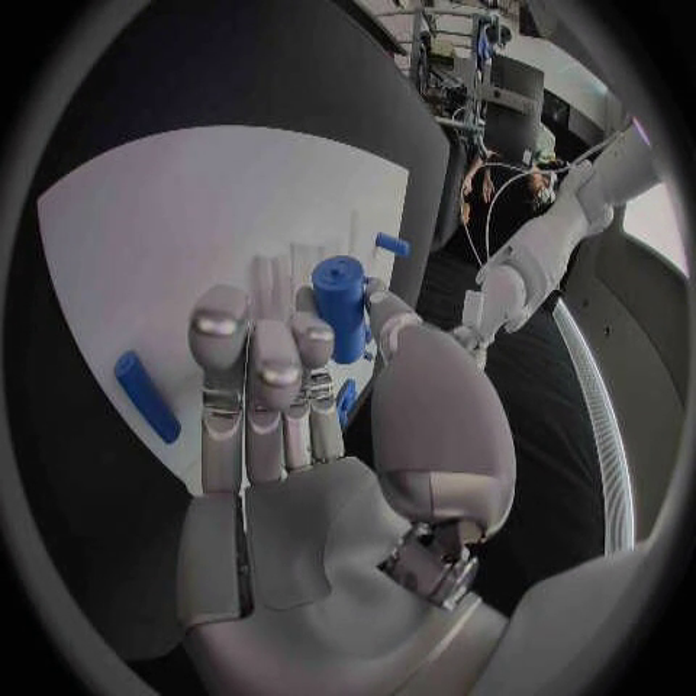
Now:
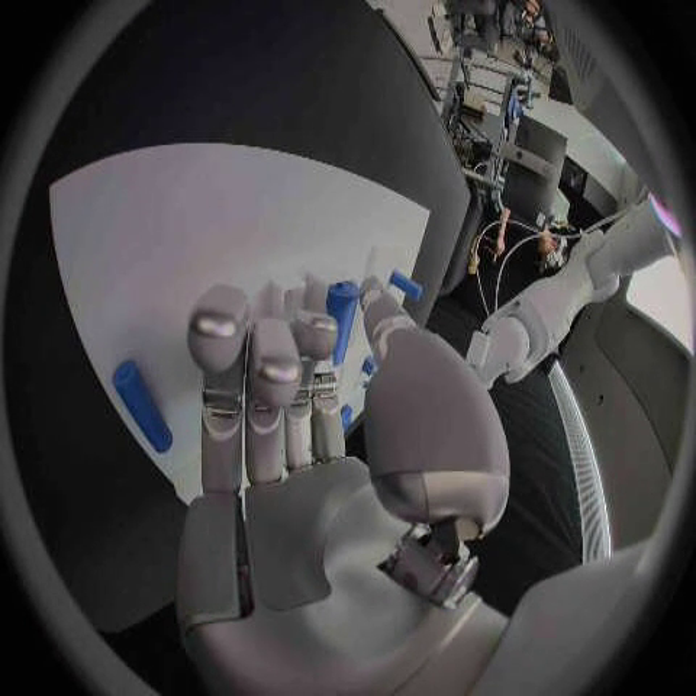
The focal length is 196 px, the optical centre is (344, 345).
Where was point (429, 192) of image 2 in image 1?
[406, 149]
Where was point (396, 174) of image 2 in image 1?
[367, 139]
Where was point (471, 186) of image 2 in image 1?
[451, 134]
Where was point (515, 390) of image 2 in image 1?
[519, 334]
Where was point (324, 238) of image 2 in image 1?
[300, 221]
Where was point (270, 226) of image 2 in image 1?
[244, 224]
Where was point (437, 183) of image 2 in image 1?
[412, 138]
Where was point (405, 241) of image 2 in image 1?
[386, 203]
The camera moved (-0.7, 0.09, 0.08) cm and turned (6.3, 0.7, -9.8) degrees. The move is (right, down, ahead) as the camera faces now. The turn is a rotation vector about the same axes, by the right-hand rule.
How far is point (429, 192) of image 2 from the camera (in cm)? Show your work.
Match in image 1: (406, 149)
Lens distortion: too large to triangulate
Estimated depth ~ 25.3 cm
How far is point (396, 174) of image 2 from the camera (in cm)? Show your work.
Match in image 1: (367, 139)
Lens distortion: too large to triangulate
Estimated depth ~ 17.5 cm
